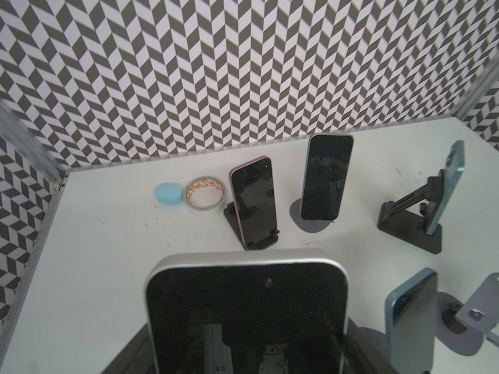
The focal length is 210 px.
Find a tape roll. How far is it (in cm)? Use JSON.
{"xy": [205, 190], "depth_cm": 49.5}
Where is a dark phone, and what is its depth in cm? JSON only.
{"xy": [252, 184], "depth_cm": 33.4}
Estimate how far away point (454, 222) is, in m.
0.452
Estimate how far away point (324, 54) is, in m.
0.478
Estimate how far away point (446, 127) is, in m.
0.633
